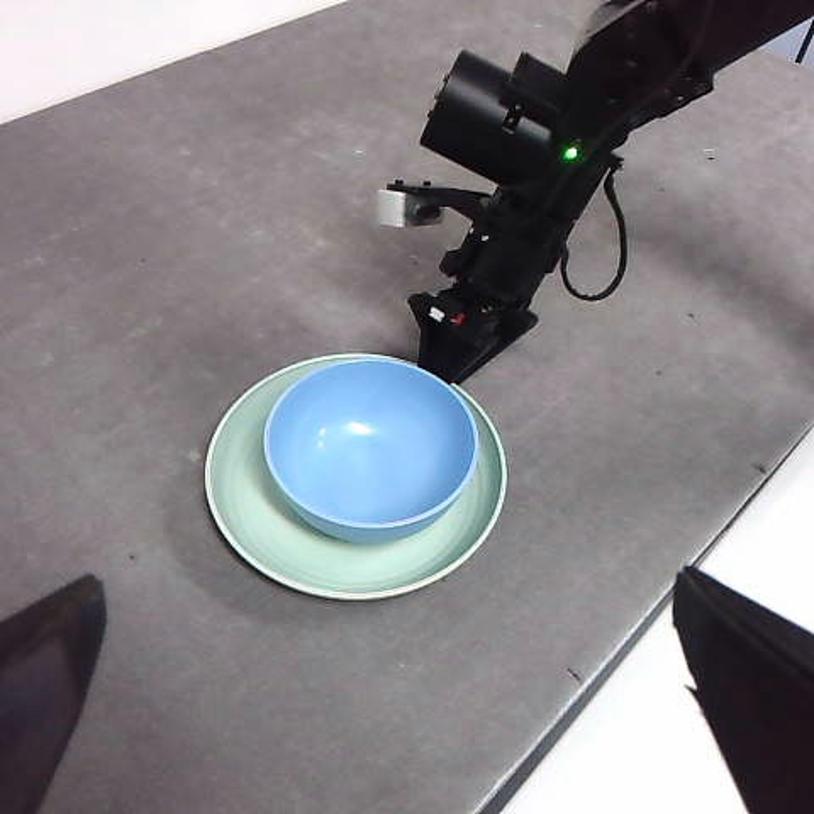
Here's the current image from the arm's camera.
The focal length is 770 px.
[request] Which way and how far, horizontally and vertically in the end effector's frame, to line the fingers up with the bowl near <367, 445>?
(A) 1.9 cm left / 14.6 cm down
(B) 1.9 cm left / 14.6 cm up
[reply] (A)
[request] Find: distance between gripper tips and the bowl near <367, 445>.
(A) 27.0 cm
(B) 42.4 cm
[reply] (B)
